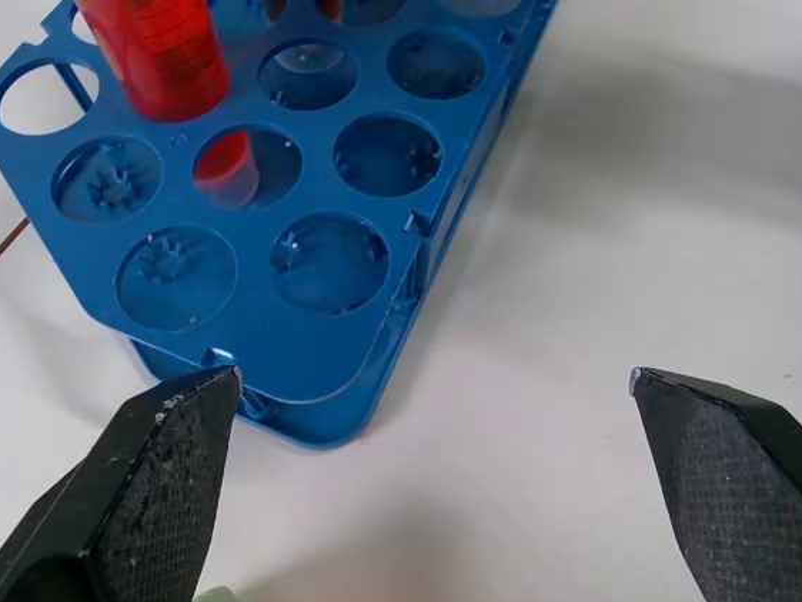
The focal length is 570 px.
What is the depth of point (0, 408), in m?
0.174
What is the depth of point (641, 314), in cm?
17.8
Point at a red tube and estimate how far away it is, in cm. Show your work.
Location: (160, 43)
Edges: (112, 66), (216, 35)
Apparent size = √((216 − 112)² + (66 − 35)²) = 109 px
Actual size ≈ 2.6 cm
Depth = focal length × actual size / apparent size = 570 × 2.6 / 109 = 13.6 cm
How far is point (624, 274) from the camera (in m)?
0.184
